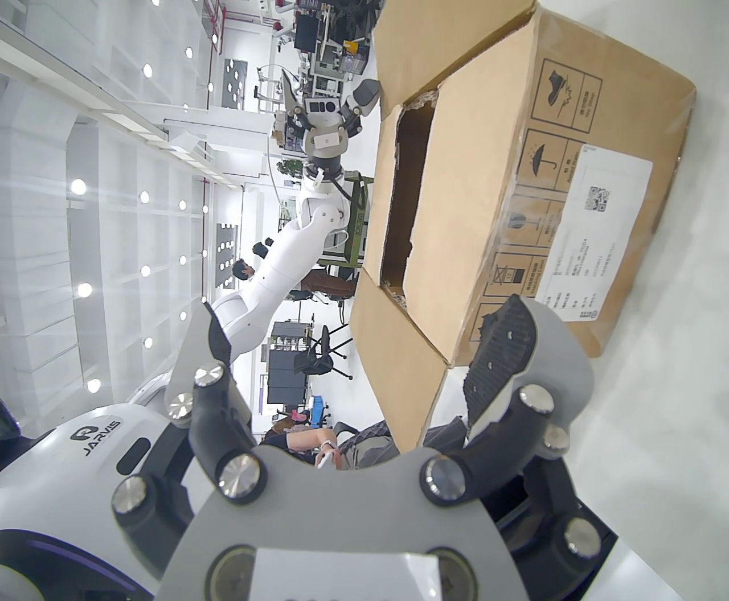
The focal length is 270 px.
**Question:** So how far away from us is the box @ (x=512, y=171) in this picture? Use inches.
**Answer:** That's 6.3 in.

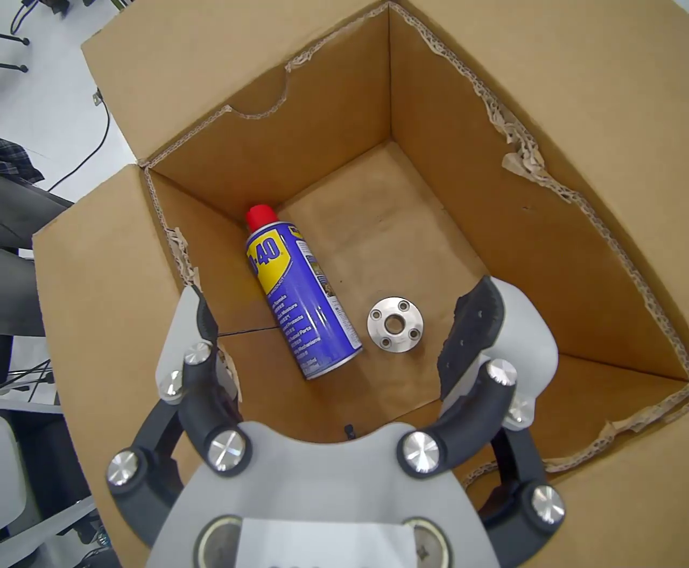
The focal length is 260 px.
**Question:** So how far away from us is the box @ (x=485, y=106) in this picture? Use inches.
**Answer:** That's 5.9 in.

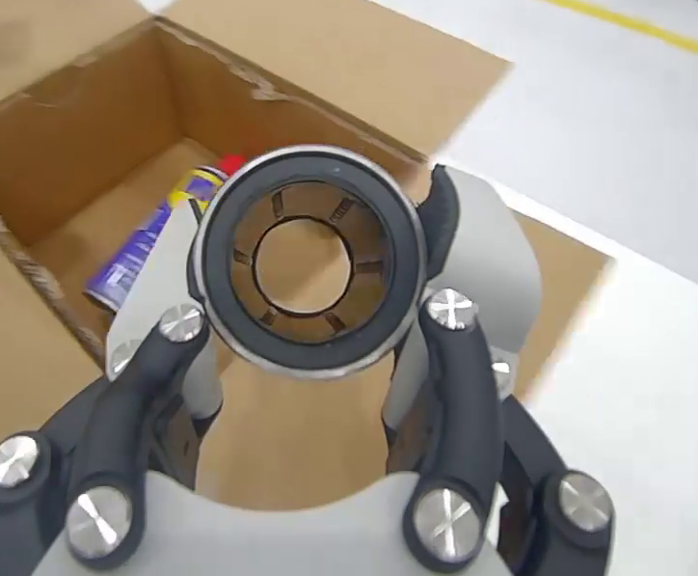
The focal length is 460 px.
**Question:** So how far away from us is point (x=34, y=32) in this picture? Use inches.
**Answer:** That's 13.3 in.

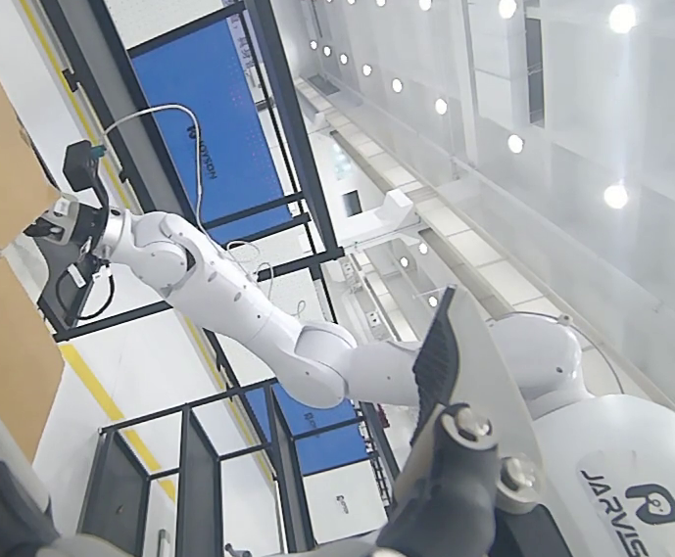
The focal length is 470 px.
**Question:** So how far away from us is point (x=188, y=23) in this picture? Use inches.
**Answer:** That's 101.9 in.

